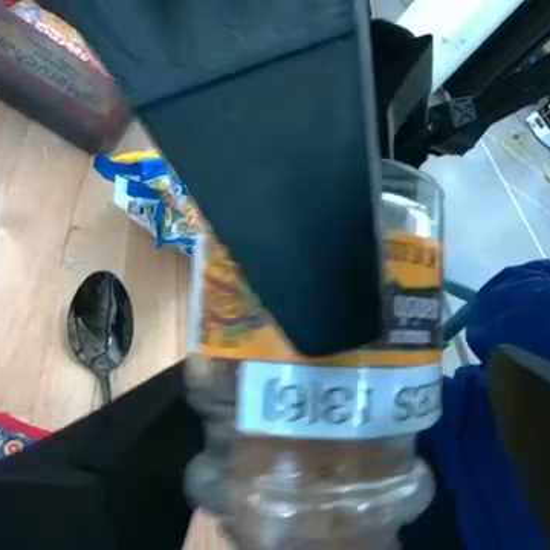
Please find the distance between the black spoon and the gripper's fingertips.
266 mm
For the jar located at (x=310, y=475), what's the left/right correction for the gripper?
left 10 mm
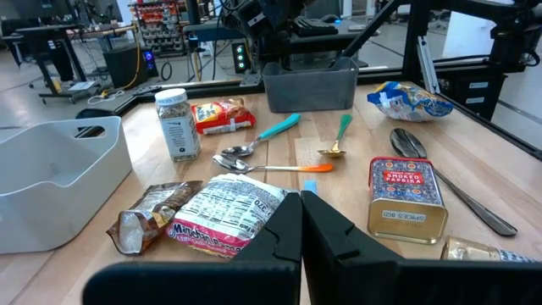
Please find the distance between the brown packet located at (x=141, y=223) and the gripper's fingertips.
223 mm
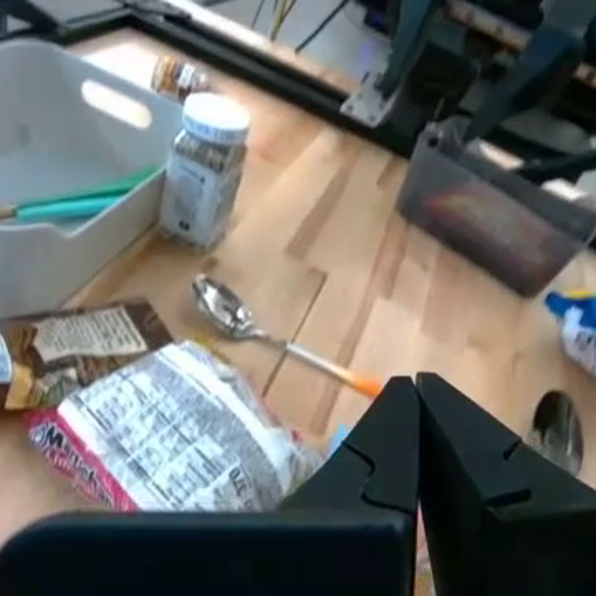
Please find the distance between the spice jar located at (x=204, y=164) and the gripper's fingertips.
303 mm
